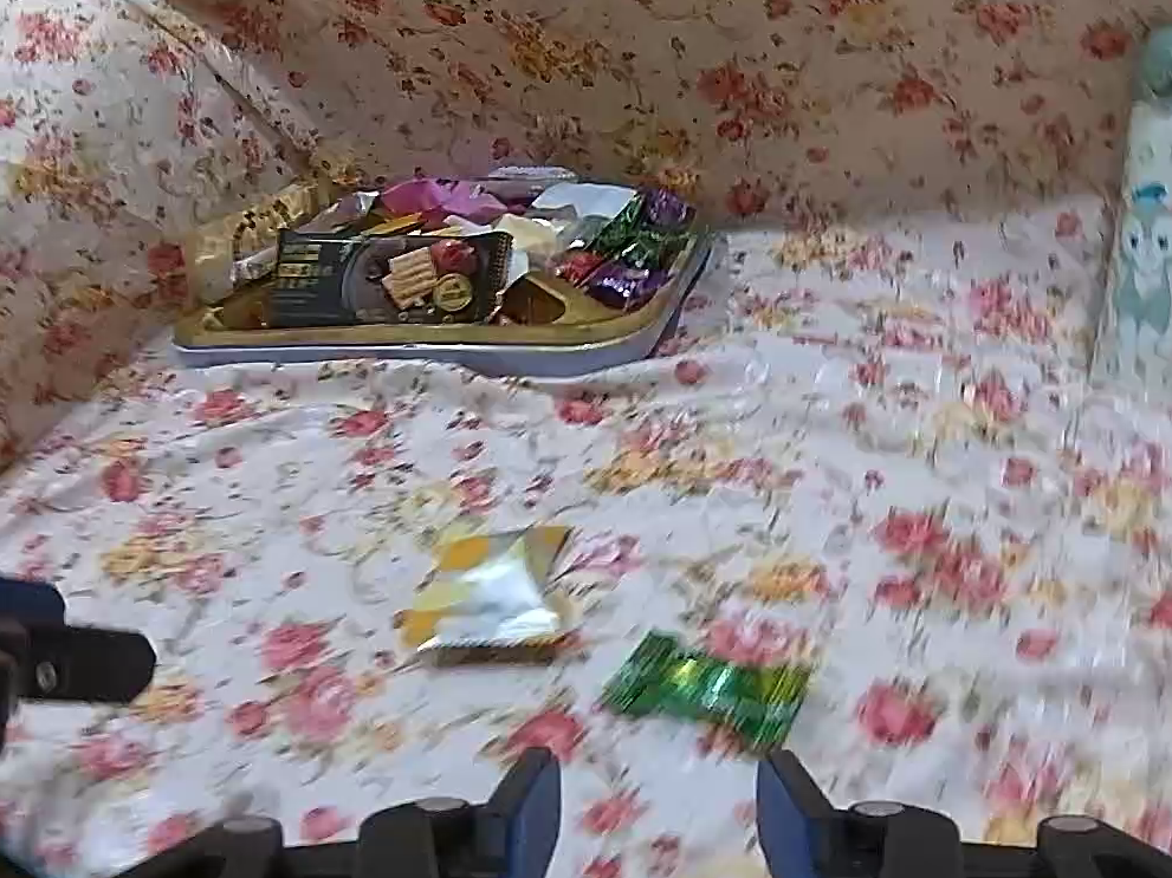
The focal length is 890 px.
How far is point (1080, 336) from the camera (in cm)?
46.8
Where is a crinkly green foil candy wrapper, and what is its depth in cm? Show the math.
Location: (710, 688)
Edge pixels: (618, 668), (797, 713)
Span in pixels = √((797 - 618)² + (713 - 668)²) = 185 px
Physical span ≈ 5.9 cm
Depth = focal length · physical span / span in pixels = 890 · 5.9 / 185 = 28.4 cm
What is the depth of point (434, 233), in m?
0.454
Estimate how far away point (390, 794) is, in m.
0.259
